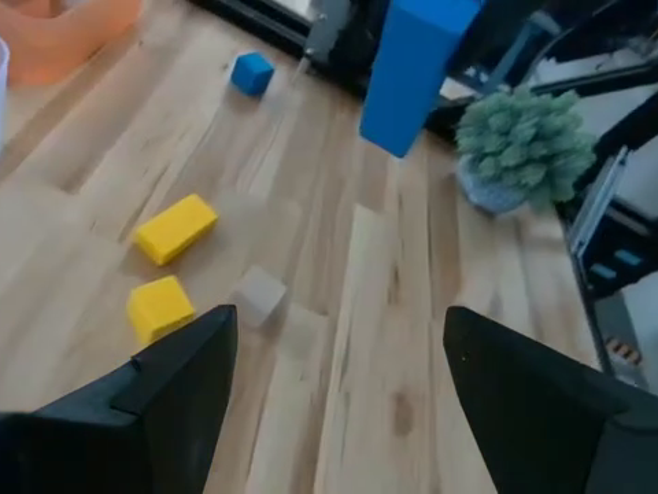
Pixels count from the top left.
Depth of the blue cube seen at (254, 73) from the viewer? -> 463 mm or so.
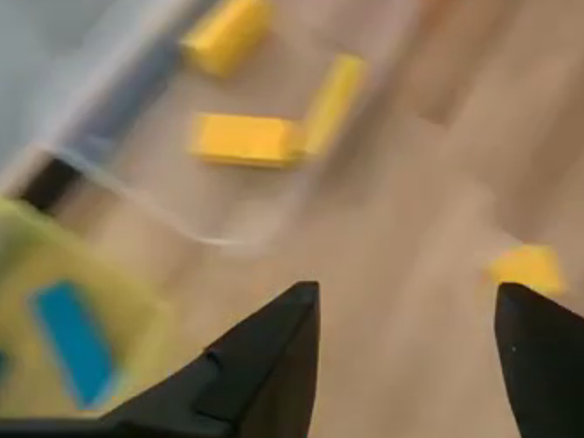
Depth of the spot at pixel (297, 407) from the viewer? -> 83 mm or so.
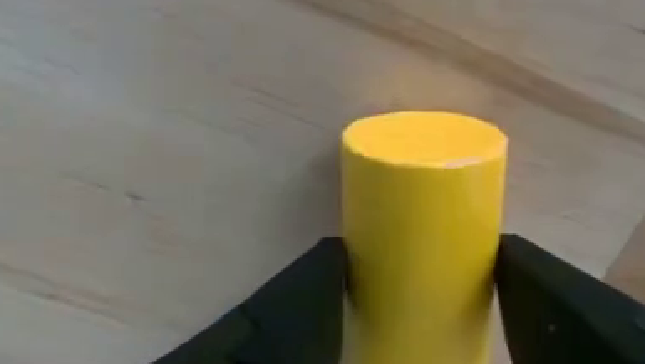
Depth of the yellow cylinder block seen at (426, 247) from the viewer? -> 93 mm or so.
